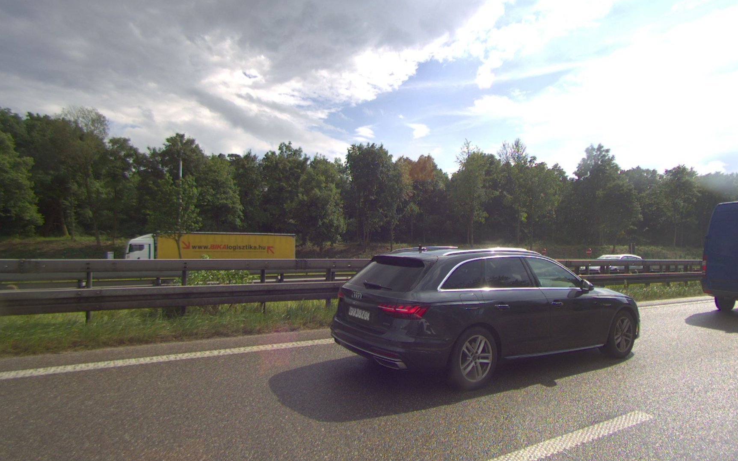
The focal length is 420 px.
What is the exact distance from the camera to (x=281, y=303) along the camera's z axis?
8.09 meters

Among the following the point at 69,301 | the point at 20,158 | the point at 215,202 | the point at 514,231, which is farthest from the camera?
the point at 514,231

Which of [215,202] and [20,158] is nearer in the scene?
[20,158]

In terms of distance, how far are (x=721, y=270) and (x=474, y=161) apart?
2174 inches

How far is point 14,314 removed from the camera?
6383 mm

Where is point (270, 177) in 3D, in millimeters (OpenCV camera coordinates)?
(-14058, -7248, 59937)

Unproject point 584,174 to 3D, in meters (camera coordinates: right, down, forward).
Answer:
(39.69, -9.87, 78.34)

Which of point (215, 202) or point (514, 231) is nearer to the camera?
point (215, 202)

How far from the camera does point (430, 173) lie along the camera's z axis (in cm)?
7547

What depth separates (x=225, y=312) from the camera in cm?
681

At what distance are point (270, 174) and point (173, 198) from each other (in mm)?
30415

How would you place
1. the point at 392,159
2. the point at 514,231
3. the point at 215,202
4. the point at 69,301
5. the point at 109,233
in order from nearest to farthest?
the point at 69,301 → the point at 215,202 → the point at 109,233 → the point at 392,159 → the point at 514,231

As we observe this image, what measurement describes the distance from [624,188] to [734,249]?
66854mm

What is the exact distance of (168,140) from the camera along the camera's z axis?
181ft

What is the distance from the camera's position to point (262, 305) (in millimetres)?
7877

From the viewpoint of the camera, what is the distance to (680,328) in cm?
746

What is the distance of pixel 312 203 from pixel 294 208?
4.09 meters

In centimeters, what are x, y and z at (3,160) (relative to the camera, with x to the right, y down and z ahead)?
(-3627, -669, 4167)

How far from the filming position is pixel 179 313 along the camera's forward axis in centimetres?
649

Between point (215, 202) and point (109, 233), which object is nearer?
point (215, 202)

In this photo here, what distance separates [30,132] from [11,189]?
1699cm

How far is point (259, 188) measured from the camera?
58.3 meters

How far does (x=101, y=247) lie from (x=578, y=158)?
79335 mm
